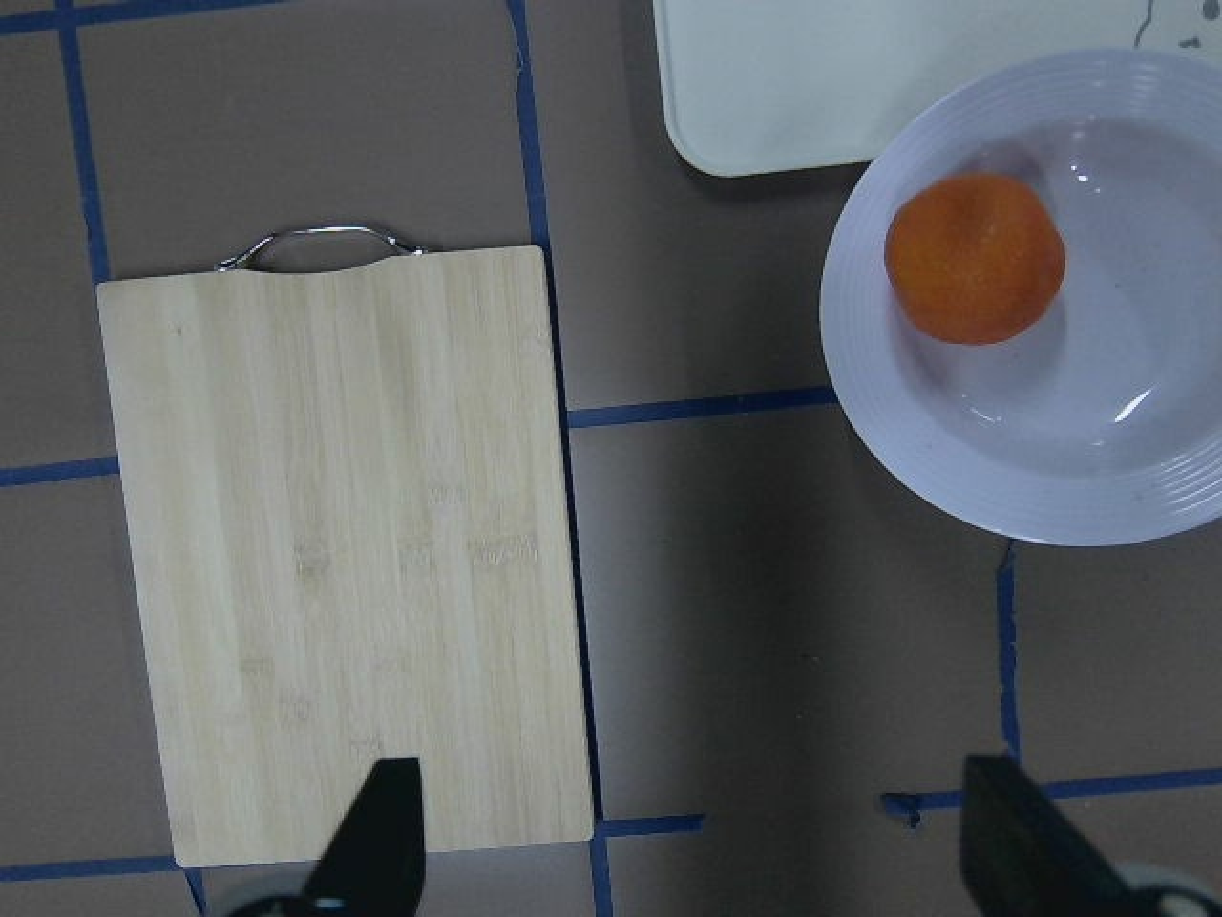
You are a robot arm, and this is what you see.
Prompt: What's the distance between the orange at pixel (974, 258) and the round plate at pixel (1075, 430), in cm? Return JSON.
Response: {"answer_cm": 13.2}

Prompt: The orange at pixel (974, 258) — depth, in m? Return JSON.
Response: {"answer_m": 0.410}

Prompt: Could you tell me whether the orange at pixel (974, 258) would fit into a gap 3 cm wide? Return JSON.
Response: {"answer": false}

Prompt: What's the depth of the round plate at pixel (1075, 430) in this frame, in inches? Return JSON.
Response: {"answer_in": 18.8}

